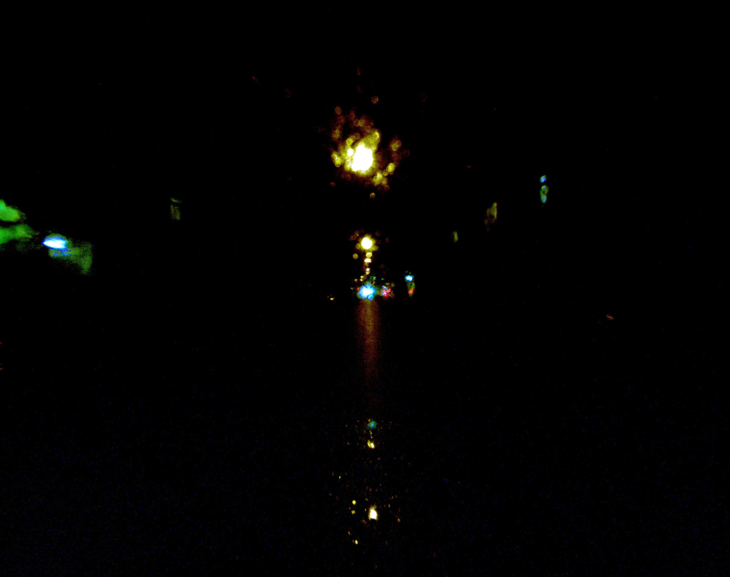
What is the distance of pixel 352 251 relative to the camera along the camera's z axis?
5623cm

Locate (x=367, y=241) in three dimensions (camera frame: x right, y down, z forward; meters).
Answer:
(0.12, -7.61, 39.15)

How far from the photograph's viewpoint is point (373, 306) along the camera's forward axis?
25539mm

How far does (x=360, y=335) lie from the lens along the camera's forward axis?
967 centimetres

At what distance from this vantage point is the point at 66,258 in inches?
471

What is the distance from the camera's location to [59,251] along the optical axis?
12.1 metres

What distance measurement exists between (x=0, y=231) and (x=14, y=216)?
0.60m

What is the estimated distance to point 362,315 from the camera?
661 inches

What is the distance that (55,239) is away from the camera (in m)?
9.91

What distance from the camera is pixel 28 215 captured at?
8.97 metres

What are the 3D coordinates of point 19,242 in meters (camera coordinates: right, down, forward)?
(-12.68, -1.77, 9.36)

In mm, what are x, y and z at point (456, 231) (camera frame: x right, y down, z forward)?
(8492, -5625, 24270)

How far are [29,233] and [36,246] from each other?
0.70m

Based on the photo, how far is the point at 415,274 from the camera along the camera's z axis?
44082 mm
